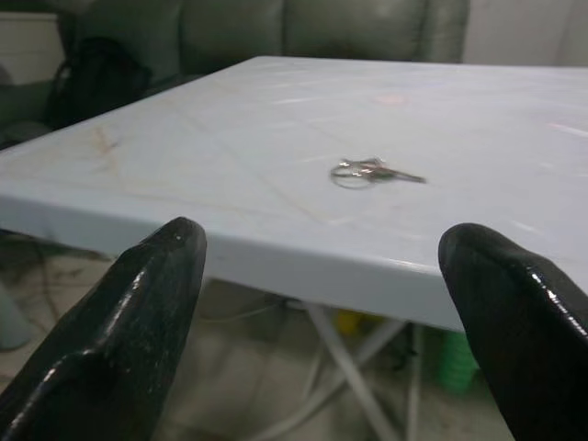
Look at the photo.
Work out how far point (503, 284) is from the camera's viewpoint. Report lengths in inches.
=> 2.9
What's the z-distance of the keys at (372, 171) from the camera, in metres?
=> 0.318
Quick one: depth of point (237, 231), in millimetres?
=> 245
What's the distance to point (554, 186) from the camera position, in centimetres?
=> 28.8
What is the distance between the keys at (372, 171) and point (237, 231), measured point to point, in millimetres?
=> 136
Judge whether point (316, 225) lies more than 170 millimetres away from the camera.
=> Yep
